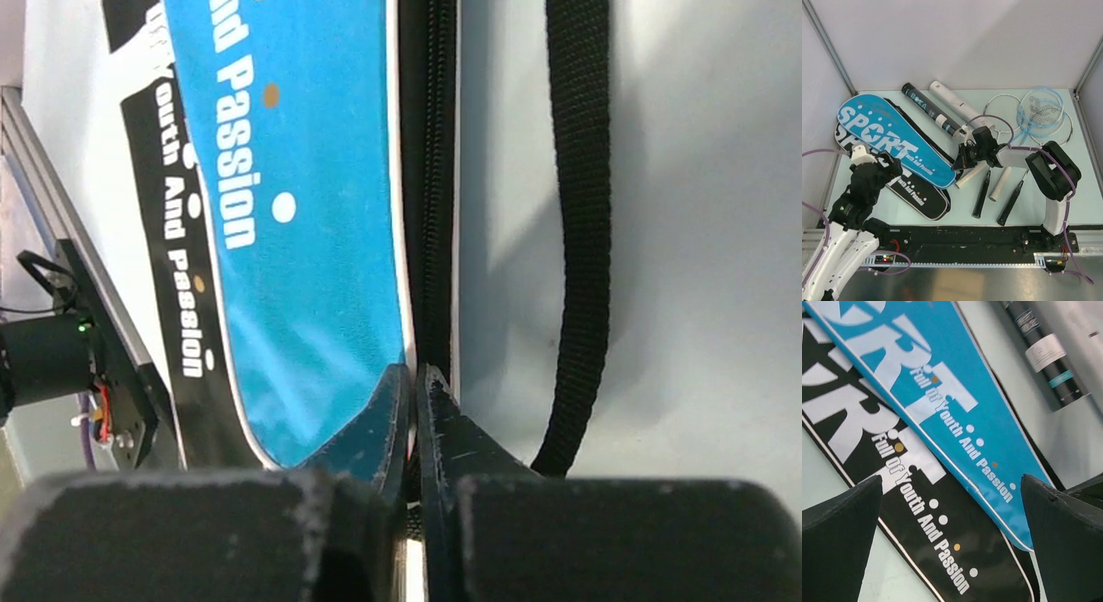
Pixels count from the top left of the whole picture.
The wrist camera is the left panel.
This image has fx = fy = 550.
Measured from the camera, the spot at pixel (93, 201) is 0.413 m away.
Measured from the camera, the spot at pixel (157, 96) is 0.287 m away.
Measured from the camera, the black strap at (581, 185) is 0.140 m away.
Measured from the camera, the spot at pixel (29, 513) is 0.034 m away.
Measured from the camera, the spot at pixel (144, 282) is 0.367 m away.
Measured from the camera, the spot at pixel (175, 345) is 0.303 m away.
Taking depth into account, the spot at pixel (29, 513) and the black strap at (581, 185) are 0.134 m apart.
